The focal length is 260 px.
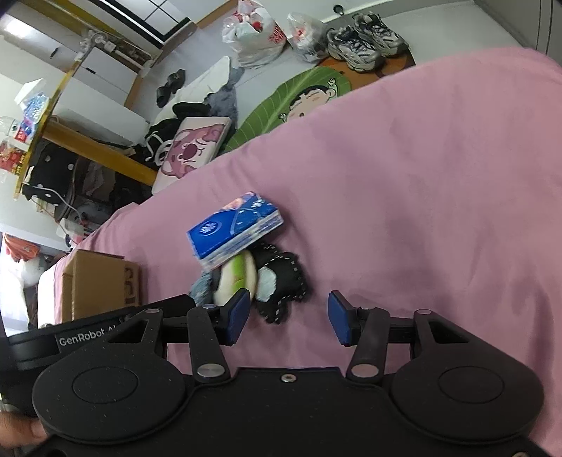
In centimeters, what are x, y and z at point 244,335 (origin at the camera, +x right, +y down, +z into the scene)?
(-3.8, 8.6, 20.6)

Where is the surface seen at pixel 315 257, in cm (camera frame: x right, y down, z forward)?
(1.9, 1.8, 18.7)

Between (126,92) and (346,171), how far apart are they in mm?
2672

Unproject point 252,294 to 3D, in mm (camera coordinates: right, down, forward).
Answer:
(-28, 46, 192)

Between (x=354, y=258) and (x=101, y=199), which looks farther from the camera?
(x=101, y=199)

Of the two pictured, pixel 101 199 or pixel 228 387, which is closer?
pixel 228 387

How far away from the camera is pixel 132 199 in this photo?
1060 mm

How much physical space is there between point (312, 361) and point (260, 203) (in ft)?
0.404

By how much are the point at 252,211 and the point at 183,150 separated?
0.901 meters

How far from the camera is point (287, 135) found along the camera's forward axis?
231 millimetres

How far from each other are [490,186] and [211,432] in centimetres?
18.0

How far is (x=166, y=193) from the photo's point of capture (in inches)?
12.58

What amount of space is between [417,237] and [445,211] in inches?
1.00

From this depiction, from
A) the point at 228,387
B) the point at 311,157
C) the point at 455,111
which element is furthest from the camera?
the point at 311,157

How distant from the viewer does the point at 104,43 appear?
1.553 meters

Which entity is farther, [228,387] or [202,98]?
[202,98]

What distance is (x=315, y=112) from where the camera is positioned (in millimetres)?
222

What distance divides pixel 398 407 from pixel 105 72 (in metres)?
2.805

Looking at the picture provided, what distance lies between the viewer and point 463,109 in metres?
0.145

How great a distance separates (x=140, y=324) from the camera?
7.9 centimetres

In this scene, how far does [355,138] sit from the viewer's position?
190 millimetres

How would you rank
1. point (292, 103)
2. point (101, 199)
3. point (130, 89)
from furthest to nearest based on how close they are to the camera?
point (130, 89)
point (101, 199)
point (292, 103)

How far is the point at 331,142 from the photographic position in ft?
0.662
